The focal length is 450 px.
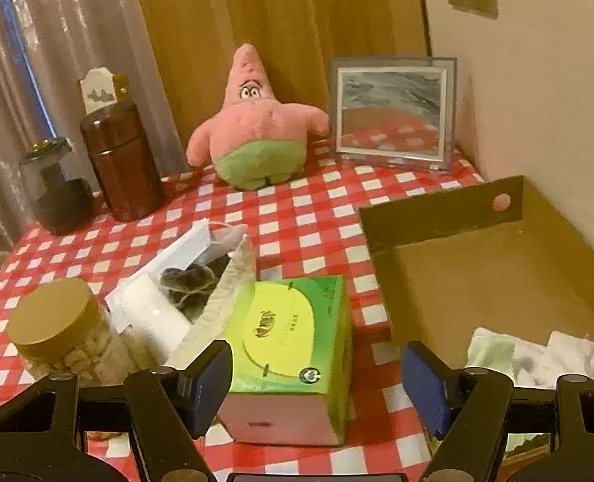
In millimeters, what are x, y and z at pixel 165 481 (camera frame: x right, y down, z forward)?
(-21, 37, 61)

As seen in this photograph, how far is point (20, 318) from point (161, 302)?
5.86 inches

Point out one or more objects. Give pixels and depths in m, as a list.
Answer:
- cream towel [221,302]: 0.436 m
- brown canister [122,162]: 0.730 m
- pink star plush [255,126]: 0.699 m
- green soft tissue pack [294,344]: 0.339 m
- brown cardboard box [439,217]: 0.526 m

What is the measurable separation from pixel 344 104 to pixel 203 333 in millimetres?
476

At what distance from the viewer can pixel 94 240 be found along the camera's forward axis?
2.443 feet

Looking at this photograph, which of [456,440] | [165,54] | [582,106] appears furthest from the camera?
[165,54]

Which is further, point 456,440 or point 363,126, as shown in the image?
point 363,126

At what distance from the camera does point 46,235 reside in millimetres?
799

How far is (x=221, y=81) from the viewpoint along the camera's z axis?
804 millimetres

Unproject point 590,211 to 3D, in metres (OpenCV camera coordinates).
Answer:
(0.284, -0.028, 0.374)

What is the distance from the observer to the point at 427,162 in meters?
0.676

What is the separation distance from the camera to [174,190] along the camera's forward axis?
0.838 metres

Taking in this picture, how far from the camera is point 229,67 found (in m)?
0.789

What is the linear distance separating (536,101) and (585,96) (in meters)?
0.104

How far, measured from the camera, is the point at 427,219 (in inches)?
20.73

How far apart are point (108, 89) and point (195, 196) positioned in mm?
715

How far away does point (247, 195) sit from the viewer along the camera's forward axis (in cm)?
74.5

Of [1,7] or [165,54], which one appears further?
[1,7]
